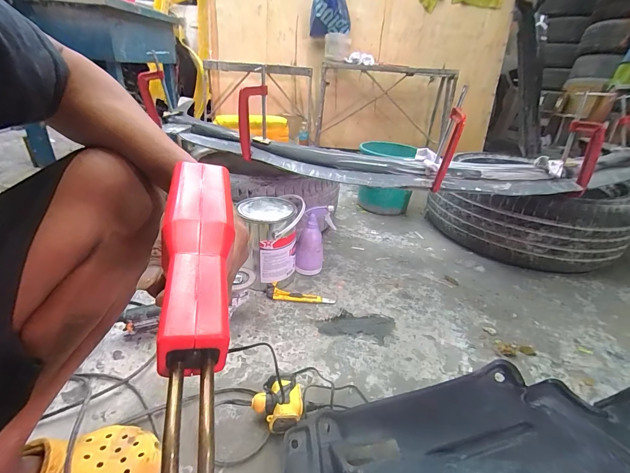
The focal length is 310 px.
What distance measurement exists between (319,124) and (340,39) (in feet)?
1.804

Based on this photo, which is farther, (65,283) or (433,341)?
(433,341)

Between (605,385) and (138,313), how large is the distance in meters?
0.979

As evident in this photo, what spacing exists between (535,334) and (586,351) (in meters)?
0.103

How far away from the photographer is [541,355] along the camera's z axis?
71.1 centimetres

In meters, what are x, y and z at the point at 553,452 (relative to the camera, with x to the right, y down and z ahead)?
(0.336, 0.302, 0.439)

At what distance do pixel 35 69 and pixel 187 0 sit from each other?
8.611 ft

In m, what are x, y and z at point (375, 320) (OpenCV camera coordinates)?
(0.148, 0.207, 0.766)

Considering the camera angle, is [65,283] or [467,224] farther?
[467,224]

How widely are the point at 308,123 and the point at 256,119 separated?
0.621m

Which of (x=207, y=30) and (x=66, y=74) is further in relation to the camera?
(x=207, y=30)

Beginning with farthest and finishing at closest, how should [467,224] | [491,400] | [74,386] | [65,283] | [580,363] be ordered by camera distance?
[467,224] > [580,363] > [74,386] > [491,400] > [65,283]

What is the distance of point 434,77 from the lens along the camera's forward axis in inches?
81.92

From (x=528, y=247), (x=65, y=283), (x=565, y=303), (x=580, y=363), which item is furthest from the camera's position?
(x=528, y=247)

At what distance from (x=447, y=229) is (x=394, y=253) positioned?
251 millimetres

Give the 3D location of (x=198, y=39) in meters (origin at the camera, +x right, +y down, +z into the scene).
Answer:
(-0.853, -1.438, 2.284)

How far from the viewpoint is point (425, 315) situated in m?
0.809

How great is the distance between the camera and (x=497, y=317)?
0.821m

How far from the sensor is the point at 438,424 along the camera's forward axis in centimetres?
47.5

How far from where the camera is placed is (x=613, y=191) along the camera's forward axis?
110.5 cm

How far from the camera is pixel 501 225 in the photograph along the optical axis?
1.018 metres

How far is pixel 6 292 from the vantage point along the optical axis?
0.289 metres

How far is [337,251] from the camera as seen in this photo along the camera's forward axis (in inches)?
42.18
